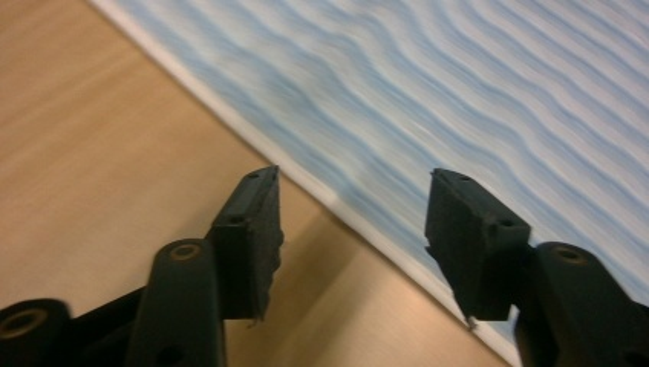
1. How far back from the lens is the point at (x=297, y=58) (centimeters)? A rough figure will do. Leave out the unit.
17
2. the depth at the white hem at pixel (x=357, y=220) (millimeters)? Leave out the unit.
151
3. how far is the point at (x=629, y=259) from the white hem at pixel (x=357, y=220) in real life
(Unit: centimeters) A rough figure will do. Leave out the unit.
13
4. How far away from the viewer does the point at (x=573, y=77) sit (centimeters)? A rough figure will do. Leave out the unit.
19
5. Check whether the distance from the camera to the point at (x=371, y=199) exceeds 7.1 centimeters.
Yes
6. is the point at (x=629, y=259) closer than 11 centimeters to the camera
No
